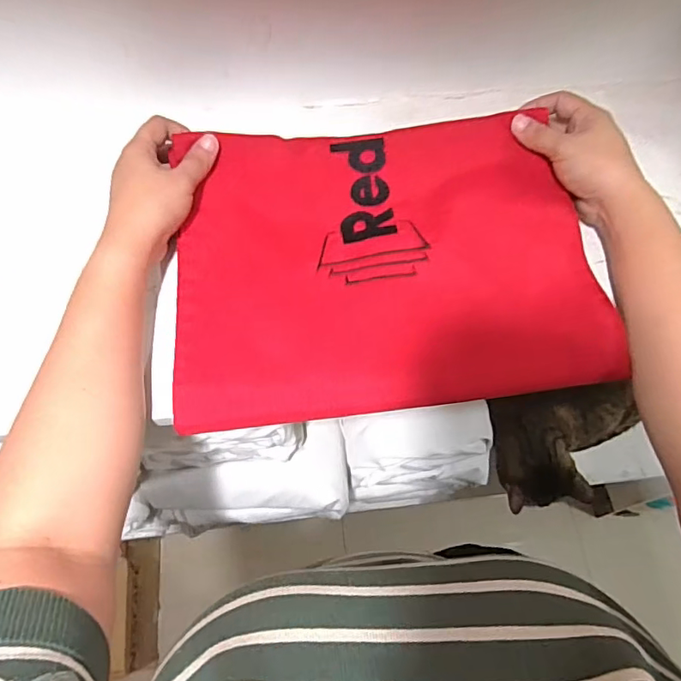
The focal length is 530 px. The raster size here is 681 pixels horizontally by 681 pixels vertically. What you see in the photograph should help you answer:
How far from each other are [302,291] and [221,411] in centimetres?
11.4

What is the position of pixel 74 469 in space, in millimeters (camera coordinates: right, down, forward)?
(-155, 75, 308)

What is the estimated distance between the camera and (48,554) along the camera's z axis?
11.23 inches

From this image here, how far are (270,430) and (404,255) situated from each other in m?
0.213

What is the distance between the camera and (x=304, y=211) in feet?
1.433

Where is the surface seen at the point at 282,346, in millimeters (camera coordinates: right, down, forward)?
(-42, 5, 387)

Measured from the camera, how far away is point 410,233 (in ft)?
1.396

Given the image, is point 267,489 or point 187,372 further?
point 267,489

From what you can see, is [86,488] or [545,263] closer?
[86,488]

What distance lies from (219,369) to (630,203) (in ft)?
1.065

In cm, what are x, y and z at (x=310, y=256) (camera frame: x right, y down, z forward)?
(-2.5, -6.7, 42.6)

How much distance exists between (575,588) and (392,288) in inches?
9.07

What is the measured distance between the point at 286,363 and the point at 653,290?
26.4 centimetres

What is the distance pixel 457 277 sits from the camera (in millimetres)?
413

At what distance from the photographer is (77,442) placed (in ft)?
1.027

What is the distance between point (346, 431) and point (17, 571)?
0.437 metres

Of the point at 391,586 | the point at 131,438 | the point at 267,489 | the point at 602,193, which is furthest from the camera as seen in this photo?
the point at 267,489

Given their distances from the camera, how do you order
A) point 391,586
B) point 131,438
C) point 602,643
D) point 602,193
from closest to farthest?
point 602,643, point 391,586, point 131,438, point 602,193

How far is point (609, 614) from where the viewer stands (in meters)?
0.271

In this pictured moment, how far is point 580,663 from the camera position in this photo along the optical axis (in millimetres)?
226

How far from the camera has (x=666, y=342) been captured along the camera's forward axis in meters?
0.354

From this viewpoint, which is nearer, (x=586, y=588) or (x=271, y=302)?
(x=586, y=588)

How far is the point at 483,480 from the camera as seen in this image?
0.718 meters
